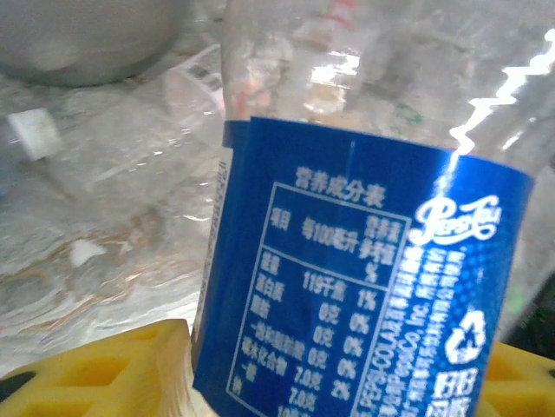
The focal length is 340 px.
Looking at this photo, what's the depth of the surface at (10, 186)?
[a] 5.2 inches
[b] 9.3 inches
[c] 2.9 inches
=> [b]
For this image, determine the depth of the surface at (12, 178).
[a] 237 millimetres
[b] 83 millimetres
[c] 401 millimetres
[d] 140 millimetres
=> [a]
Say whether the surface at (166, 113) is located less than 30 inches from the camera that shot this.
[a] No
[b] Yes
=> [b]
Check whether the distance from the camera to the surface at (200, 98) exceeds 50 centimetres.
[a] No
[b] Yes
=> [a]
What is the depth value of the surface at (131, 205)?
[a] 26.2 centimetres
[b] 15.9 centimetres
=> [a]
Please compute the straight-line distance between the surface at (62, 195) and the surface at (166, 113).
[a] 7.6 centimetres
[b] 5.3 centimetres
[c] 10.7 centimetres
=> [c]
